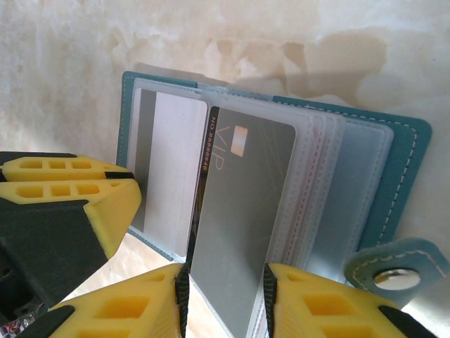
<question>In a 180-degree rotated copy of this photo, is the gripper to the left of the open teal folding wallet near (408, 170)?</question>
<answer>no</answer>
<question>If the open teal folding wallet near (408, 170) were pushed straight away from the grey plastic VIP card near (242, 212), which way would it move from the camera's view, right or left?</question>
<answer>right</answer>
